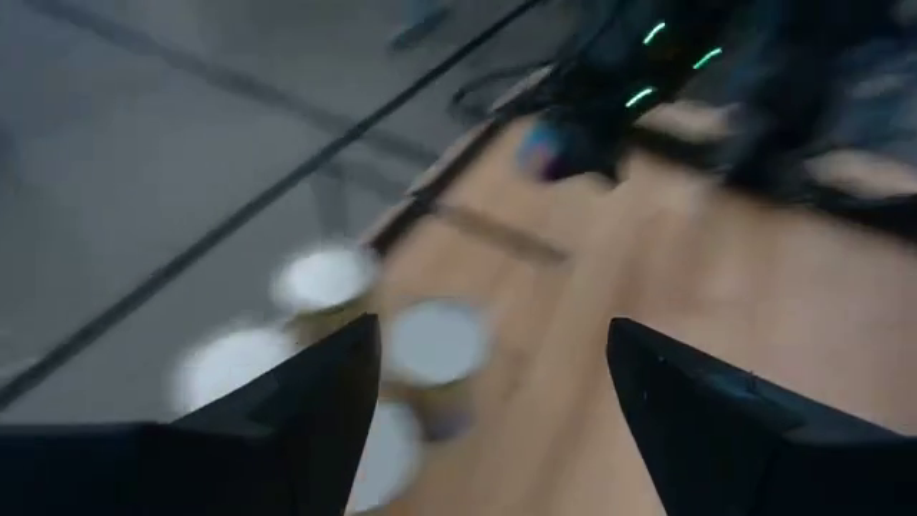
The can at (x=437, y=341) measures 6 cm across.
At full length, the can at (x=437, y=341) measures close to 10 cm.
